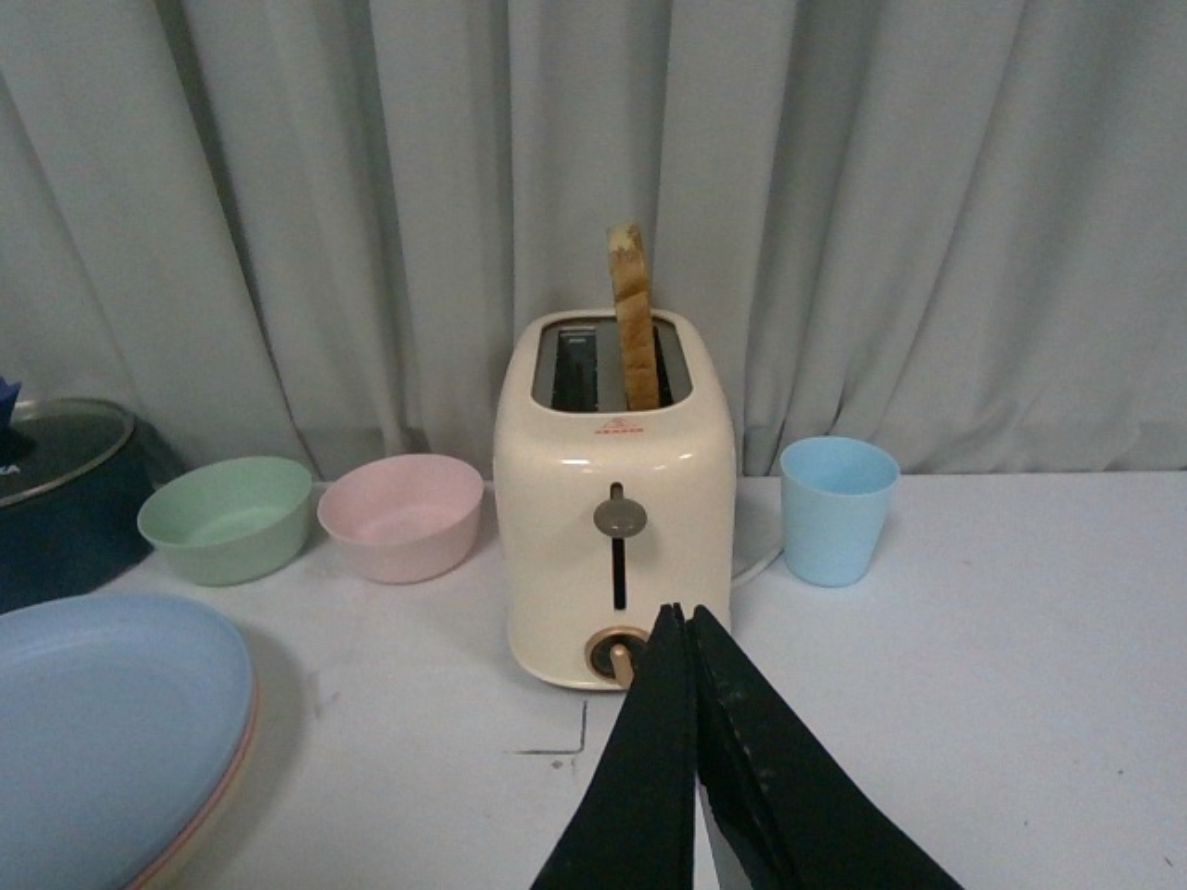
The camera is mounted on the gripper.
Sorting detections by x descending, would the blue cup come after or before an object sitting exactly at the image centre?
before

Say someone nudges the pot at x=76, y=486 straight away from the middle of the picture. Would it slide left or right?
left

